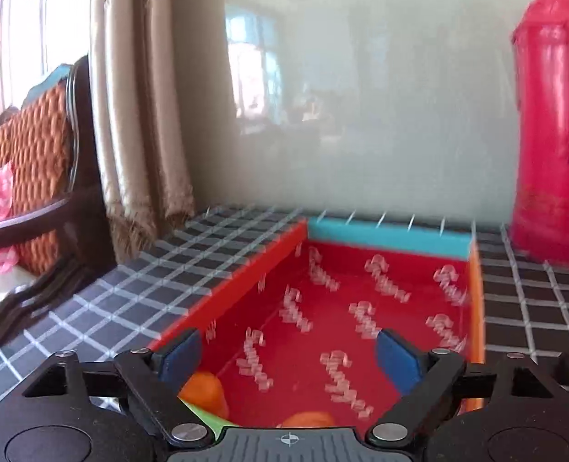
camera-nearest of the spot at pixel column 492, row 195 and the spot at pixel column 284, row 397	The spot at pixel column 284, row 397.
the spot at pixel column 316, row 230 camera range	33.6 centimeters.
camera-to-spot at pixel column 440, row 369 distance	8.3 centimeters.
